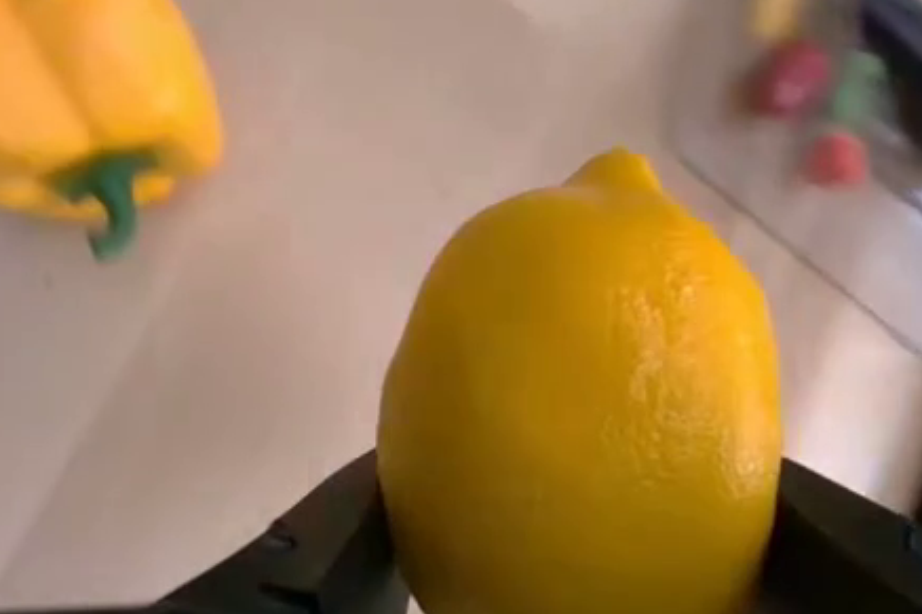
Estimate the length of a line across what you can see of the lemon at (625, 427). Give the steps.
True size ≈ 4.7 cm
Opposite edges: (378, 427), (779, 427)
Size in pixels = 779 − 378 = 401 px
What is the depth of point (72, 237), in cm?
21.9
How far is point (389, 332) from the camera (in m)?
0.260
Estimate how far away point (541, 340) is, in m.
0.072
